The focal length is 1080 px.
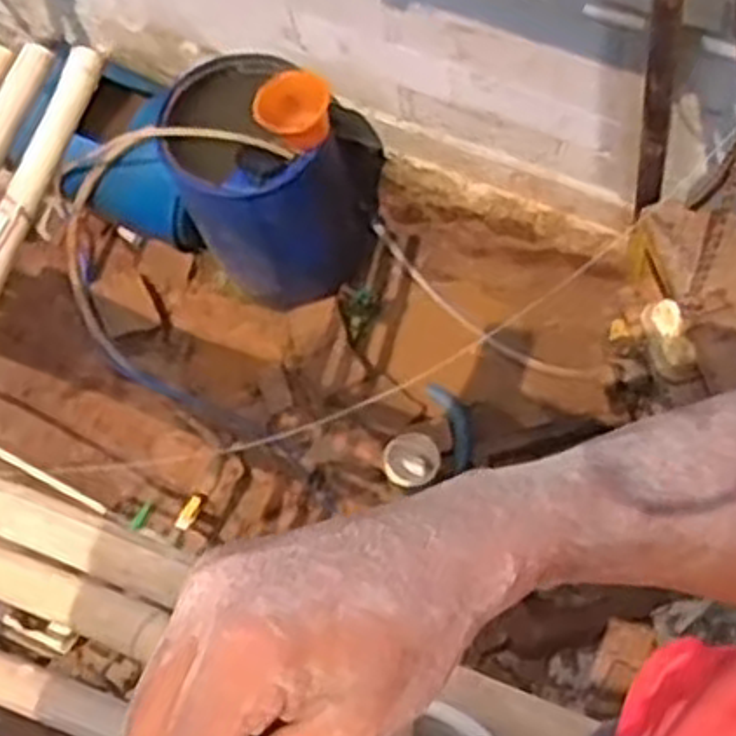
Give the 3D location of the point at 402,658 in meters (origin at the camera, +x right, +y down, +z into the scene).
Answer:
(0.011, 0.083, 0.315)

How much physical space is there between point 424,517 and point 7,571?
146.0cm

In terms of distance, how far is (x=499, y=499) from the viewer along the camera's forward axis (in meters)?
0.347

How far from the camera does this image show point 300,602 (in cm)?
31.0

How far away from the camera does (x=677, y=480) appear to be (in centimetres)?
38.3

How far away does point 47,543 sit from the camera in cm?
165.7

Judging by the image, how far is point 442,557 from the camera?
33.0 centimetres

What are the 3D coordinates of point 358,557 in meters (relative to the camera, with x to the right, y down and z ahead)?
(-0.002, 0.055, 0.323)

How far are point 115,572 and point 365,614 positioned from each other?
1.375 meters

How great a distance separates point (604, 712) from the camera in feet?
5.277

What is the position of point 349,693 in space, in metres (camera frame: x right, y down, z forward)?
(-0.004, 0.090, 0.309)

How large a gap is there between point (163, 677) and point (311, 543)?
55mm

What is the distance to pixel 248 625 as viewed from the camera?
0.304m

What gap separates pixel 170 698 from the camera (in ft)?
1.030

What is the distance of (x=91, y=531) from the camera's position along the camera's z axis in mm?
1641

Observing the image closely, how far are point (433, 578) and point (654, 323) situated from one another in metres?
2.442

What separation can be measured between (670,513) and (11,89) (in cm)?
173.1
